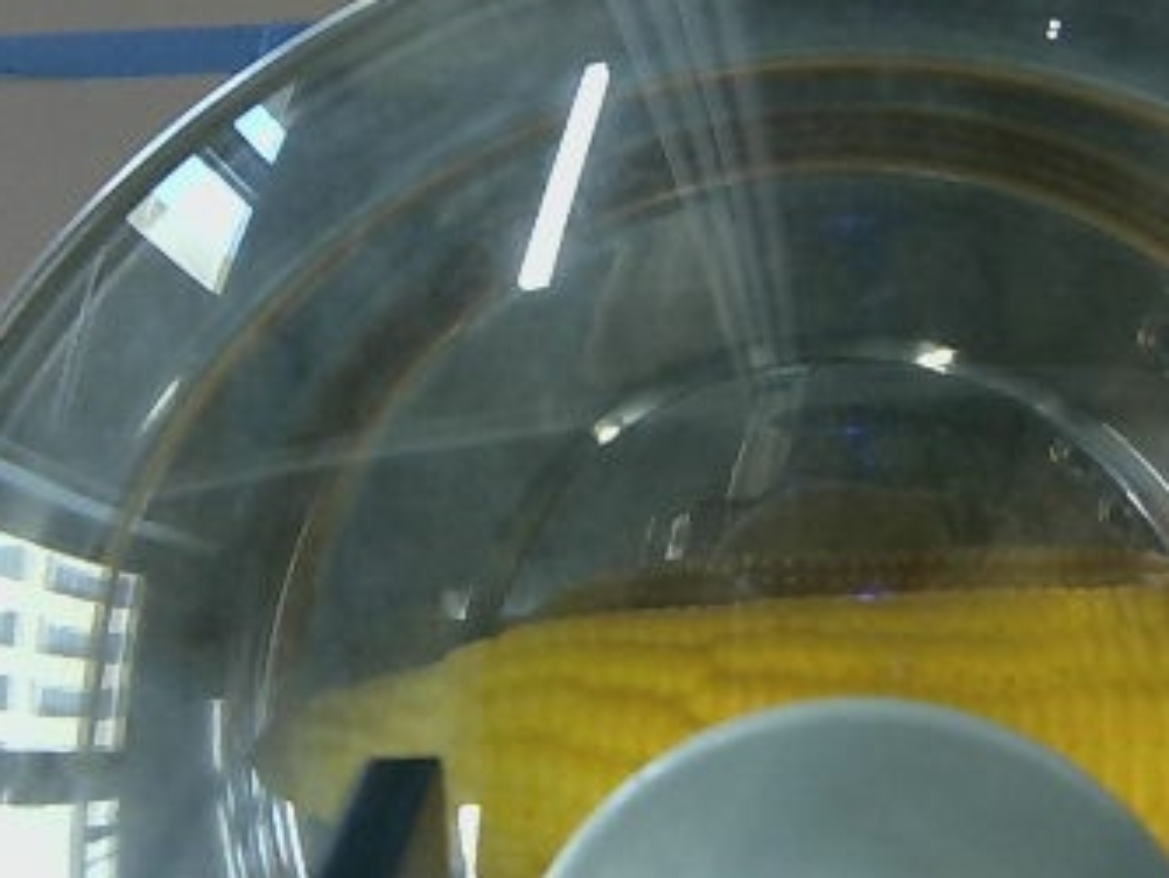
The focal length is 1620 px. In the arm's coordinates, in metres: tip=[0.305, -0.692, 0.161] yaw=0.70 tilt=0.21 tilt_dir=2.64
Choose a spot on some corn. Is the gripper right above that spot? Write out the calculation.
Corn: pixel (1146, 683)
Spot straight below the gripper: (837, 810)
Error right in the picture: about 0.040 m
Error up in the picture: about 0.001 m
Picture right, in the arm's axes = (cos(yaw), sin(yaw)) = (cos(0.70), sin(0.70)) = (0.765, 0.644)
Picture up, in the arm's axes = (-sin(yaw), cos(yaw)) = (-0.644, 0.765)
Move = error right * picture right + error up * picture up = 0.040 * (0.765, 0.644) + 0.001 * (-0.644, 0.765) = (0.030, 0.027) m
Goal = tip + move = (0.305, -0.692) + (0.030, 0.027) = (0.335, -0.665) m
Length of the move = sqrt(0.030^2 + 0.027^2) = 0.040 m
Lined up (within 0.02 m)? 0.040 >= 0.02, so no
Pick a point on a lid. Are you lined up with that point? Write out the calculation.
Lid: pixel (701, 267)
Spot straight below the gripper: (837, 810)
Error right in the picture: about -0.020 m
Error up in the picture: about 0.060 m
Picture right, in the arm's axes = (cos(yaw), sin(yaw)) = (cos(0.70), sin(0.70)) = (0.765, 0.644)
Picture up, in the arm's axes = (-sin(yaw), cos(yaw)) = (-0.644, 0.765)
Move = error right * picture right + error up * picture up = -0.020 * (0.765, 0.644) + 0.060 * (-0.644, 0.765) = (-0.054, 0.033) m
Goal = tip + move = (0.305, -0.692) + (-0.054, 0.033) = (0.251, -0.659) m
Length of the move = sqrt((-0.054)^2 + 0.033^2) = 0.063 m
Lined up (within 0.02 m)? 0.063 >= 0.02, so no
